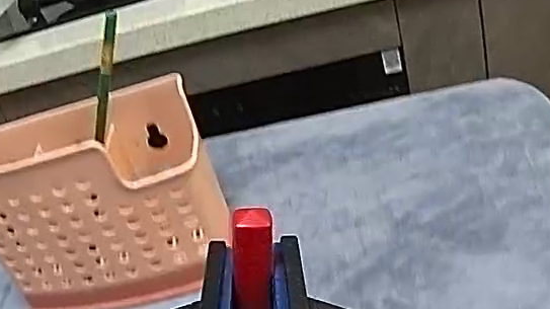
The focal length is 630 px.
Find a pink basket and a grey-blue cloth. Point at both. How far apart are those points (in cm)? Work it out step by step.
Pink basket: at (96, 228), depth ~ 42.4 cm
Grey-blue cloth: at (456, 214), depth ~ 44.7 cm
Gap in the image plane ~ 26.0 cm
Depth gap = 44.7 - 42.4 = 2.3 cm
Total distance = sqrt(gap in the image plane**2 + depth gap**2) = sqrt(26.0**2 + 2.3**2) = 26.1 cm
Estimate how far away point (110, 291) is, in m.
0.456
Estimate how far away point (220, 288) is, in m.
0.103
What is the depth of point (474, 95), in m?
0.576
